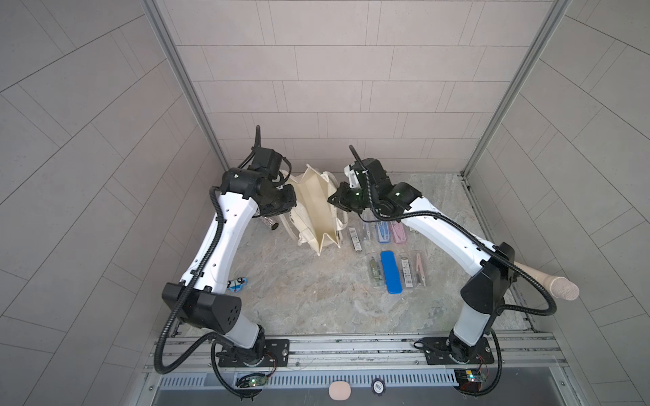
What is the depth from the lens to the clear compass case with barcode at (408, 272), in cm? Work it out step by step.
Edge pixels: (408, 256), (408, 288)
Real size ≈ 11.0 cm
Size in pixels = 288 - 256 = 32 px
Focal length ≈ 250 px
Distance from the camera = focal length · real size / size in pixels = 250 · 11.0 / 32 = 85.9 cm
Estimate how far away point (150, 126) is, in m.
0.75
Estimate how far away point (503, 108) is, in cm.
95.5
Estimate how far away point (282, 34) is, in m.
0.80
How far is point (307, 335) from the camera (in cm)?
77.7
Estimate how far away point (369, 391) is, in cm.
67.9
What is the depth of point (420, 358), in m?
0.73
